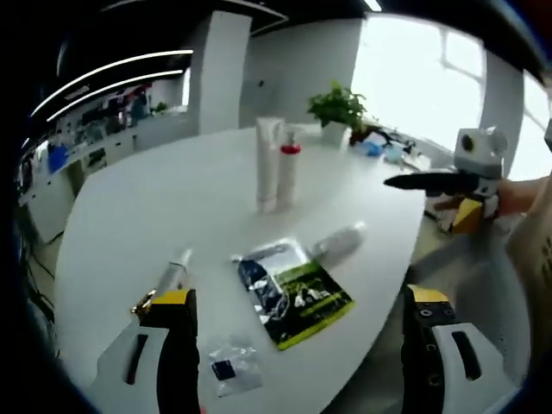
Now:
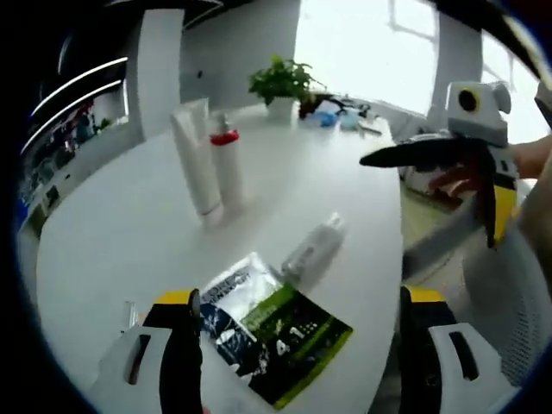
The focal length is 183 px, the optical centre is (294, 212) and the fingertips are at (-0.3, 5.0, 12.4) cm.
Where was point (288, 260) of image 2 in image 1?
[319, 243]
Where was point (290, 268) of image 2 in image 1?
[320, 248]
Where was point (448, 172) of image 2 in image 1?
[451, 199]
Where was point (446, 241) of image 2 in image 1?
[445, 258]
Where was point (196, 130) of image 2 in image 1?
[273, 139]
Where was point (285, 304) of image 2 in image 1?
[310, 273]
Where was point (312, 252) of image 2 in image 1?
[338, 242]
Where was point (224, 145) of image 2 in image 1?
[289, 154]
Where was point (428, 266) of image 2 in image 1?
[428, 276]
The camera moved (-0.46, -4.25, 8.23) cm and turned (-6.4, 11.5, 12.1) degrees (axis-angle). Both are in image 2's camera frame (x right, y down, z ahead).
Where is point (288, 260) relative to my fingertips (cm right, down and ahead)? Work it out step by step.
Same point in image 1: (319, 243)
Lens distortion: small
With the camera's turn undone = (319, 243) rotated by (6.4, -11.5, -12.1) degrees = (286, 220)
Disparity in y = 220 − 260 = -40 px
Pixels from centre = 220 − 212 = 8 px
Depth = (focal length × move down − pixels from centre × move ahead) / disparity = (183 × (-4.25) − 8 × 8.23) / (-40) = (-777.75 − 65.84) / (-40) = -843.59 / (-40) = 21.1 cm
Right of the camera = (x − centre x) × depth / focal length = (288 − 294) × 21.1 / 183 = -0.7 cm
Down from the camera = (y − centre y) × depth / focal length = (260 − 212) × 21.1 / 183 = 5.5 cm
Offset = (right, down, depth) − fingertips = (-0.7, 5.5, 21.1) − (-0.3, 5.0, 12.4) = (-0.4, 0.5, 8.7) cm
Between the fingers? no
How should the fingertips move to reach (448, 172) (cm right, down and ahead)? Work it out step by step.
Same point in image 1: (451, 199)
Lens distortion: large, but it has little effect on this depth
With the camera's turn undone = (451, 199) rotated by (6.4, -11.5, -12.1) degrees = (391, 156)
Disparity in x = 391 − 448 = -57 px
Pixels from centre = 391 − 294 = 97 px
Depth = (focal length × move right − pixels from centre × move ahead) / disparity = (183 × (-0.46) − 97 × 8.23) / (-57) = (-84.18 − 798.31) / (-57) = -882.49 / (-57) = 15.5 cm
Right of the camera ≈ 18.2 cm
Down from the camera ≈ -4.6 cm
Offset = (right, down, depth) − fingertips = (18.2, -4.6, 15.5) − (-0.3, 5.0, 12.4) = (18.5, -9.6, 3.1) cm
Between the fingers? no
